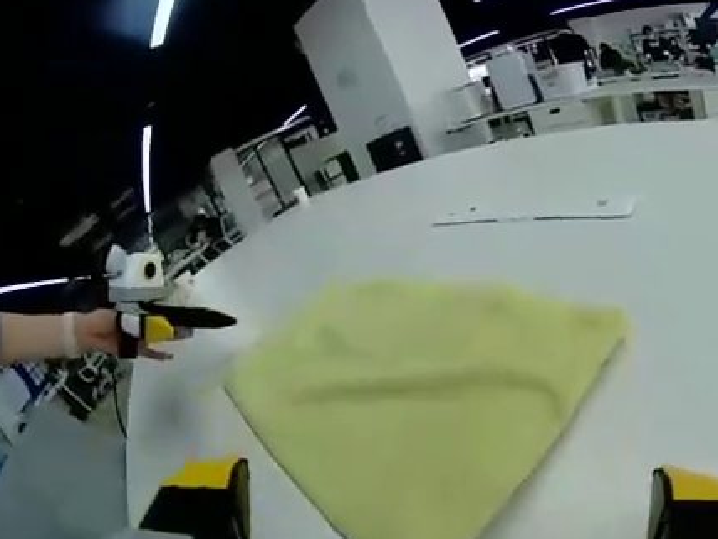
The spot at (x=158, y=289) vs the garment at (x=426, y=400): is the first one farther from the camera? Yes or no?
Yes
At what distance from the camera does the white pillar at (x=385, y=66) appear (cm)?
~253.7 cm
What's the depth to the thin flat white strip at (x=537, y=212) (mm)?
~389 mm
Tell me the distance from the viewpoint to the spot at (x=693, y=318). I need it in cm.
~14.5 cm
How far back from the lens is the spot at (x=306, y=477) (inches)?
~7.9 in
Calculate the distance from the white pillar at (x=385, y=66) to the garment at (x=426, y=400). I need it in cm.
~290.0 cm
